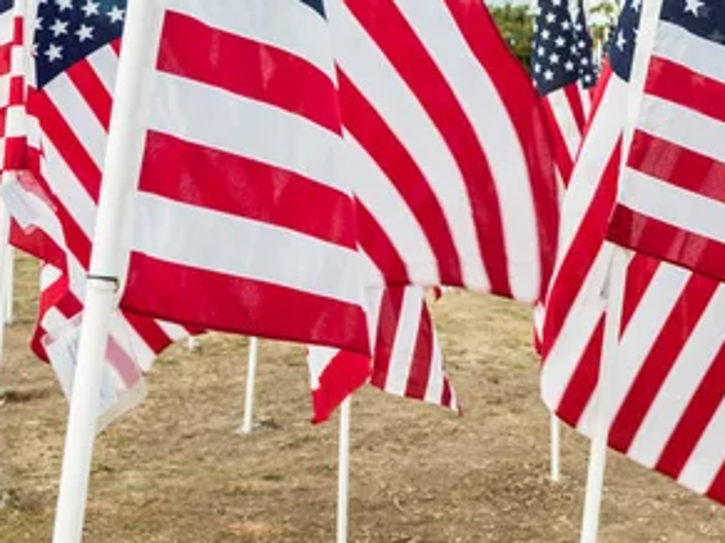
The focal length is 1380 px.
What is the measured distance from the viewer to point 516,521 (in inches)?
298

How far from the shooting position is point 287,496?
26.4 ft

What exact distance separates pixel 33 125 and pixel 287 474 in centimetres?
377

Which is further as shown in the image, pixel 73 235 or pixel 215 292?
pixel 73 235

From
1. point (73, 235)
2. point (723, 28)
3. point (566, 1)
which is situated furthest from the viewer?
point (566, 1)

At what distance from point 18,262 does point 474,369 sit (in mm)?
8311

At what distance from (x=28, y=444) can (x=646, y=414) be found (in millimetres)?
5888

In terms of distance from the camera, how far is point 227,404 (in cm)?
1034

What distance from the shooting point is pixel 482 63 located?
409 centimetres

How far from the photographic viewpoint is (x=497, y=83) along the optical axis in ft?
13.5

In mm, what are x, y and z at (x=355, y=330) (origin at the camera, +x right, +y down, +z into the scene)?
(-16, 132, 3140)

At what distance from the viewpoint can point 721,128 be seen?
3.68m

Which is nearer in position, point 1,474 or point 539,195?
point 539,195

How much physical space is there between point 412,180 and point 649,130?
87 centimetres

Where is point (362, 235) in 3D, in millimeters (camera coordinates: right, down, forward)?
(1, -112, 4247)

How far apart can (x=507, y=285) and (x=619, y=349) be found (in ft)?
1.47

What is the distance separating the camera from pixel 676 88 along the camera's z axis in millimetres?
3642

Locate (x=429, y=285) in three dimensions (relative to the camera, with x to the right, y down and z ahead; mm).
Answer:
(209, 42, 4274)

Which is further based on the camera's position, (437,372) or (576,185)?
(437,372)

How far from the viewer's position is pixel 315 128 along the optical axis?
312cm

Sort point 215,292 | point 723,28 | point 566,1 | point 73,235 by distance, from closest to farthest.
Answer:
point 215,292 < point 723,28 < point 73,235 < point 566,1

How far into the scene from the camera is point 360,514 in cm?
769

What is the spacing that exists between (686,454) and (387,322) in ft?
5.60
